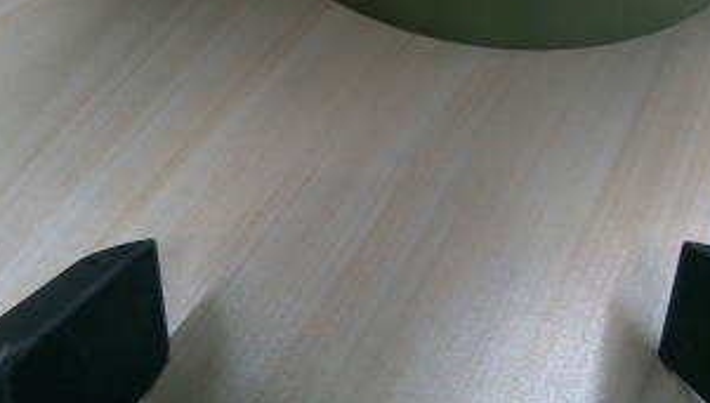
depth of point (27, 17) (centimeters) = 14
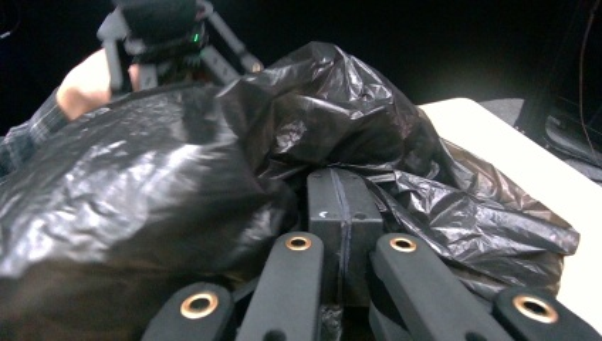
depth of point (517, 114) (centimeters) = 153
